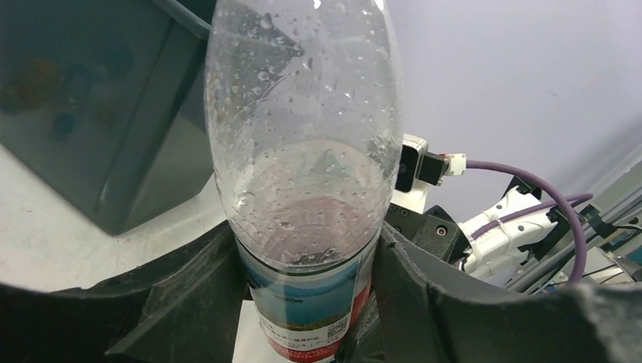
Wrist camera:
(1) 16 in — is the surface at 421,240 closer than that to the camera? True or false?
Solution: True
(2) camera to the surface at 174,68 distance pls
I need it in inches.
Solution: Depth: 13.1 in.
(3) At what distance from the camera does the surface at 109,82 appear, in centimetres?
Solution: The depth is 36.3 cm.
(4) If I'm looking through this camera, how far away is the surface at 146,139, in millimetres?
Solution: Somewhere near 379 mm.
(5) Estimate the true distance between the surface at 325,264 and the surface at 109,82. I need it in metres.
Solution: roughly 0.381 m
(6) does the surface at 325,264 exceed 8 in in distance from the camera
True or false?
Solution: False
